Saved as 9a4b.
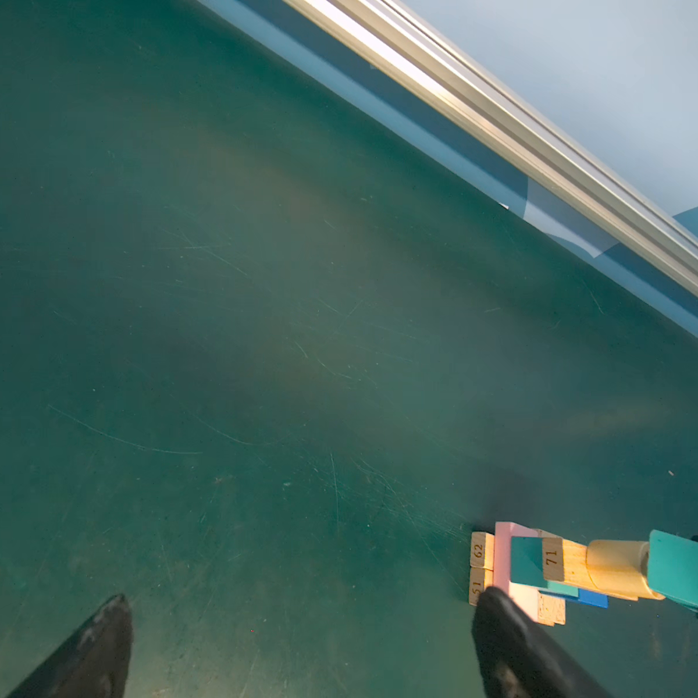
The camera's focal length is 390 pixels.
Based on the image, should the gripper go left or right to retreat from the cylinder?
Left
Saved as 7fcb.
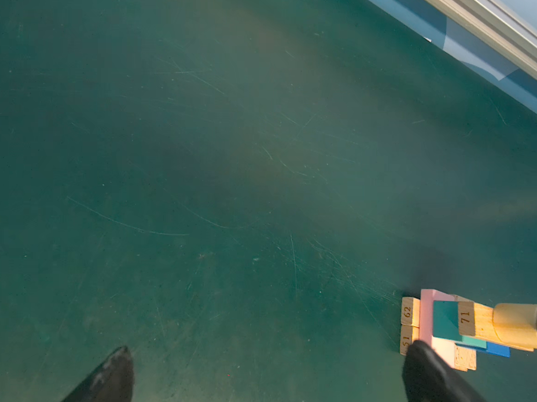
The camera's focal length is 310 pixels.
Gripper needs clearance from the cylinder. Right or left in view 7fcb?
Left
